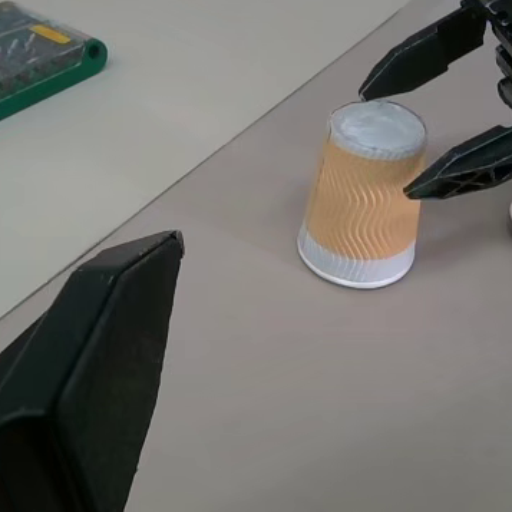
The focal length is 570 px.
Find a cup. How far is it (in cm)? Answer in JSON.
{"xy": [359, 231], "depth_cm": 29.3}
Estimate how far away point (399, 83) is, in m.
0.308
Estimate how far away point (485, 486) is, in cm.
23.7
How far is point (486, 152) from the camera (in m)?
0.242
